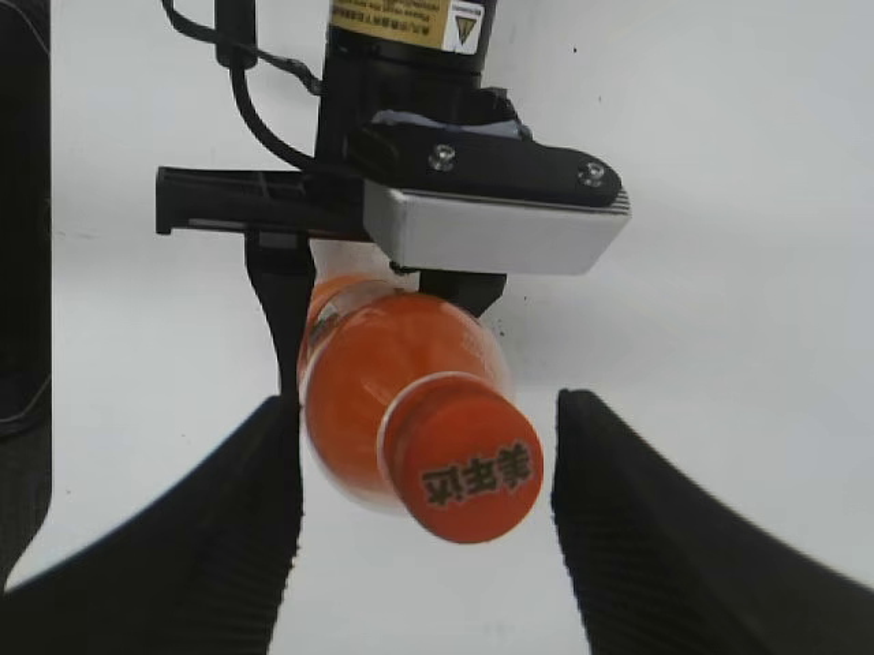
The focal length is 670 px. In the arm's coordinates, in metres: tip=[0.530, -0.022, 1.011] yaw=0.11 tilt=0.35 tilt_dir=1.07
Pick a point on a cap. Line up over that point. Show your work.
Cap: pixel (464, 471)
Where the gripper would land: (368, 341)
Gap right in the image ~ 0.013 m
Gap up in the image ~ -0.019 m
Image right, in the arm's axes = (cos(yaw), sin(yaw)) = (cos(0.11), sin(0.11)) = (0.994, 0.110)
Image up, in the arm's axes = (-sin(yaw), cos(yaw)) = (-0.110, 0.994)
Move = gap right * image right + gap up * image up = 0.013 * (0.994, 0.110) + (-0.019) * (-0.110, 0.994) = (0.015, -0.017) m
Target = tip + move = (0.530, -0.022) + (0.015, -0.017) = (0.545, -0.039) m
Distance to move = sqrt(0.015**2 + (-0.017)**2) = 0.023 m
Lined up before the move (within 0.02 m)? 0.023 >= 0.02, so no
